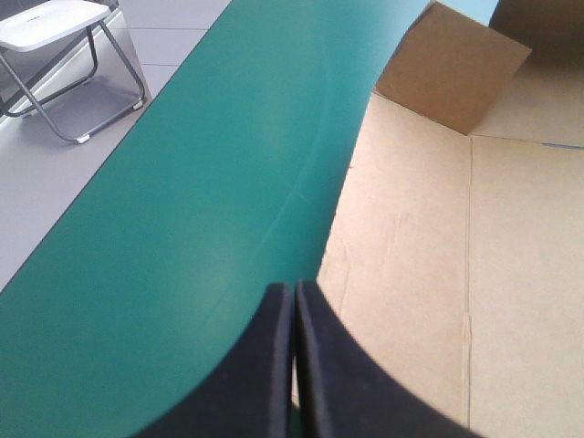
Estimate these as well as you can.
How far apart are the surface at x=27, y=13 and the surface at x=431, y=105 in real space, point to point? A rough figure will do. 136 centimeters.
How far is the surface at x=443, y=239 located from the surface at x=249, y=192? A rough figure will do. 15 centimeters.
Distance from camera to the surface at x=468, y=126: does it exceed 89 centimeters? Nope.
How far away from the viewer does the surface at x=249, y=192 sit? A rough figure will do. 37 centimeters.
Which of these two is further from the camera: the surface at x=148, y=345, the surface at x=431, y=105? The surface at x=431, y=105.
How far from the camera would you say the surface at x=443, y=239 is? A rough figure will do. 32 centimeters.
